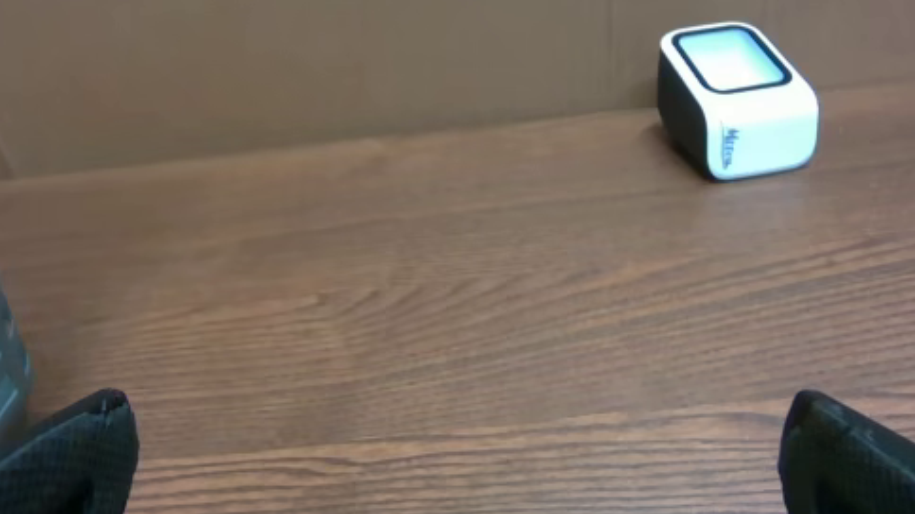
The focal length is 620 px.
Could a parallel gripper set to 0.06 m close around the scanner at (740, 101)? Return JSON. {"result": false}
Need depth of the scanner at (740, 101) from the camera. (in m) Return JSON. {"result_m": 0.458}
